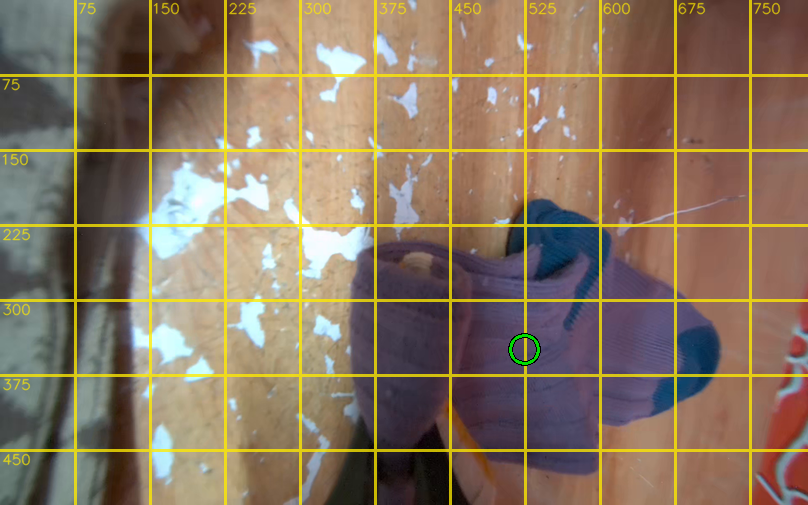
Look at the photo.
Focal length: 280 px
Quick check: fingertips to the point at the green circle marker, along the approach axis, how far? 2.5 centimetres
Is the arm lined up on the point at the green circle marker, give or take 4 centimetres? no
